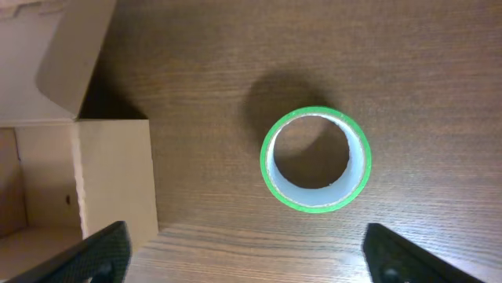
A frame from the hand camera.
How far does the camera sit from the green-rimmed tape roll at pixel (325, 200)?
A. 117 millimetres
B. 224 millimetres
B. 224 millimetres
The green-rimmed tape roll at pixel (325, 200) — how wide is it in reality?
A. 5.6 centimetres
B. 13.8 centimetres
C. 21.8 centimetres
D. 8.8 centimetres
D. 8.8 centimetres
